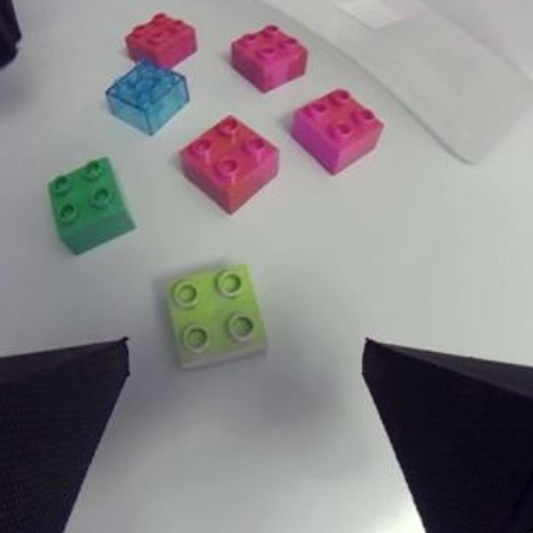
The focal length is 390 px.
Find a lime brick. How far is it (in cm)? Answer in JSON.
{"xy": [217, 315], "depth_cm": 13.4}
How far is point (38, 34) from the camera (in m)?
0.24
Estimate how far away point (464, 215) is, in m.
0.17
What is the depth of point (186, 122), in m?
0.20
